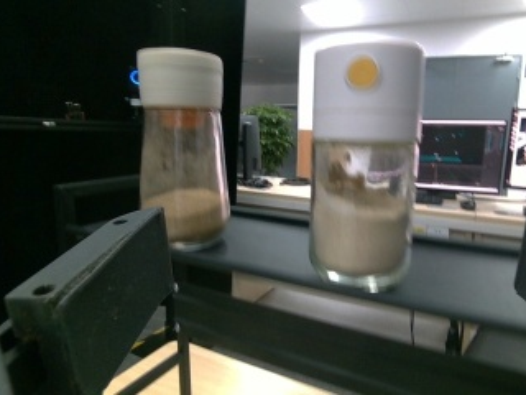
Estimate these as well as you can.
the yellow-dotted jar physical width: 0.058m
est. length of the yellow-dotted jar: 0.131m
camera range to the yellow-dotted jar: 0.190m
